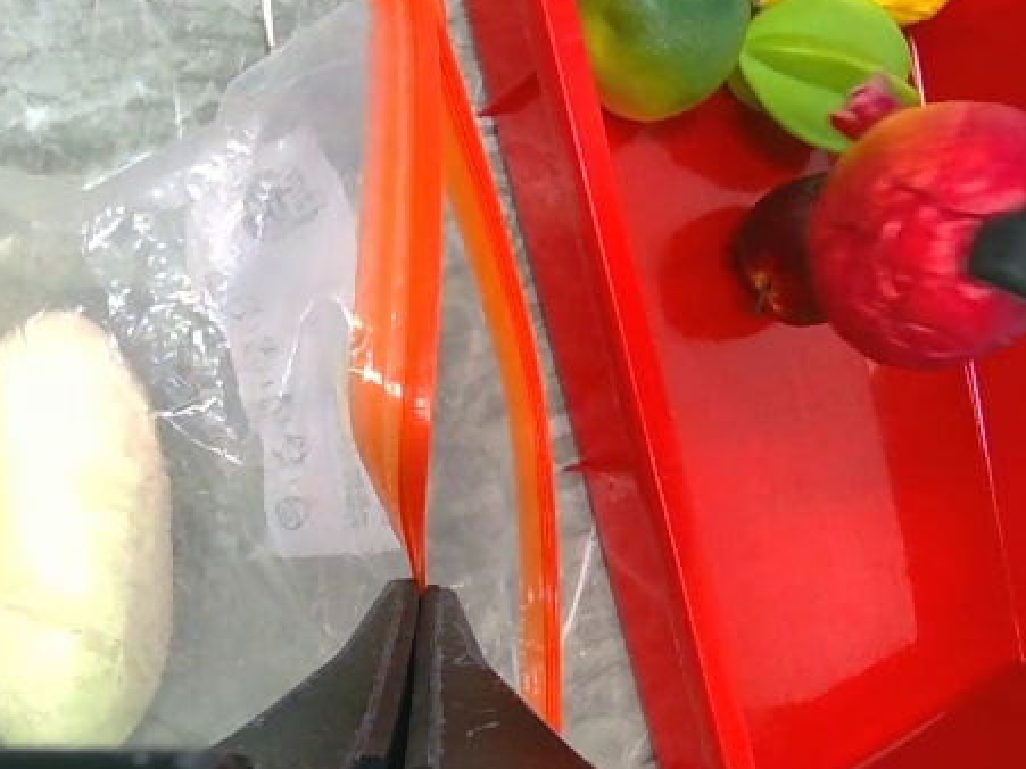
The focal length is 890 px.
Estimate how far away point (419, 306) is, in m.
0.141
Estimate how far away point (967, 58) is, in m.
0.436
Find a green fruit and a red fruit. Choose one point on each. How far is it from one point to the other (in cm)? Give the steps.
Green fruit: pixel (663, 10), depth: about 32.7 cm
Red fruit: pixel (931, 169), depth: about 20.9 cm
Gap in the image plane: about 10.9 cm
Depth gap = 32.7 - 20.9 = 11.8 cm
Straight-line distance = sqrt(gap in the image plane^2 + depth gap^2) = sqrt(10.9^2 + 11.8^2) = 16.1 cm
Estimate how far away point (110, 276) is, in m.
0.296
